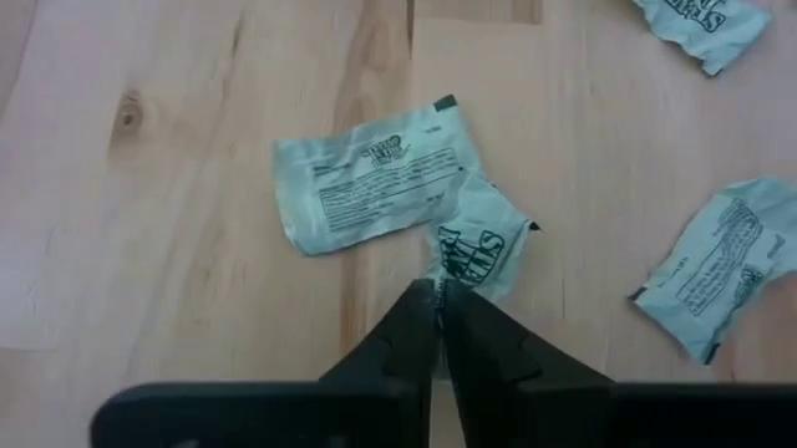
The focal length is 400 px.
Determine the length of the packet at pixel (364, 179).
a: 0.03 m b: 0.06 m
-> b
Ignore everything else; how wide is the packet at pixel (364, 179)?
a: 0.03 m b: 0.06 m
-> a
